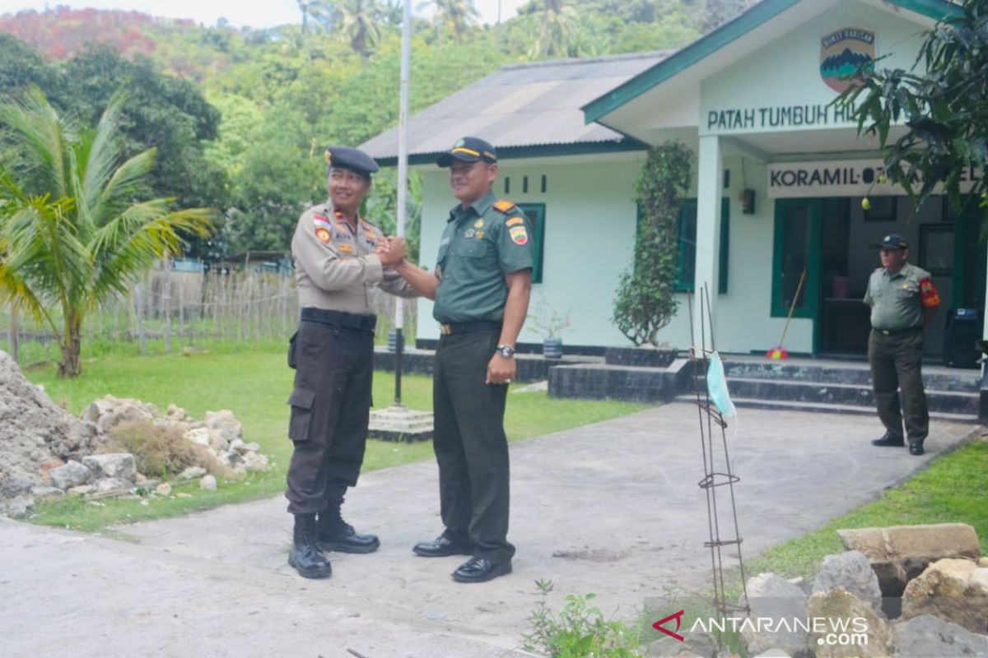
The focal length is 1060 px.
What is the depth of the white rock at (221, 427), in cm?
855.5
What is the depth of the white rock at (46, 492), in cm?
639.8
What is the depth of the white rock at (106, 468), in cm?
680.1
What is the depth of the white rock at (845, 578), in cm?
398.0
